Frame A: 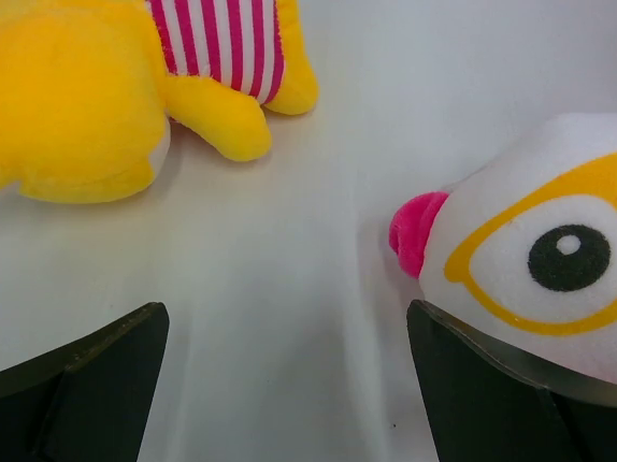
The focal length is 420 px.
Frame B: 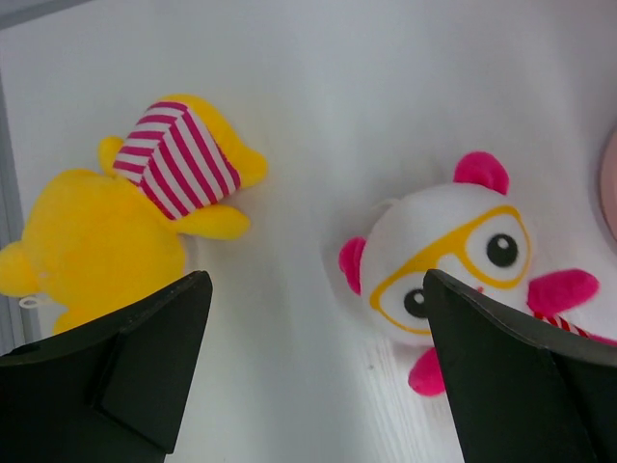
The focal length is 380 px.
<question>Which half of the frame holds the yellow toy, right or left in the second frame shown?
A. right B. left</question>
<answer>B</answer>
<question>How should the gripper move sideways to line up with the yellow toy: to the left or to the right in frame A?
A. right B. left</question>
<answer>B</answer>
